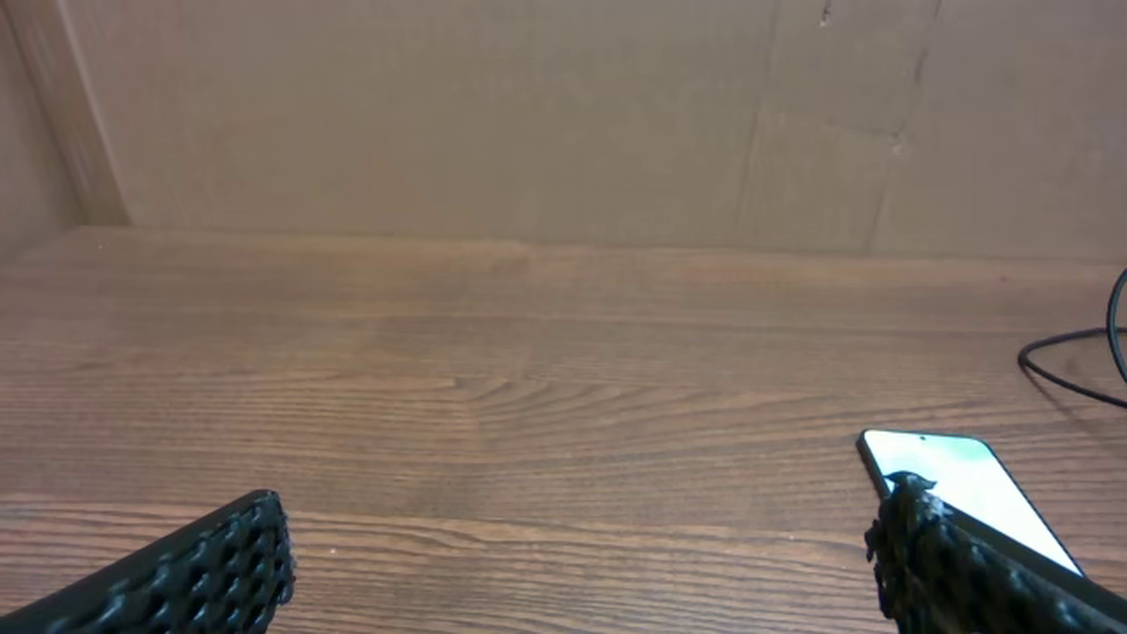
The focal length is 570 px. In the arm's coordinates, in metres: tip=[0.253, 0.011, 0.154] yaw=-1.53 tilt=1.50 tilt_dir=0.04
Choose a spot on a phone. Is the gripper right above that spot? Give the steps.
Phone: at (957, 460)
Where the gripper would land: below the image
Error right in the image ~ 0.239 m
Error up in the image ~ 0.184 m
Image right, in the arm's axes = (cos(yaw), sin(yaw)) = (cos(-1.53), sin(-1.53)) = (0.041, -0.999)
Image up, in the arm's axes = (-sin(yaw), cos(yaw)) = (0.999, 0.041)
Move = error right * image right + error up * image up = 0.239 * (0.041, -0.999) + 0.184 * (0.999, 0.041) = (0.194, -0.231) m
New position = tip + move = (0.253, 0.011) + (0.194, -0.231) = (0.447, -0.220) m
Distance to move = sqrt(0.194**2 + (-0.231)**2) = 0.302 m
Lined up (within 0.02 m)? 0.302 >= 0.02, so no
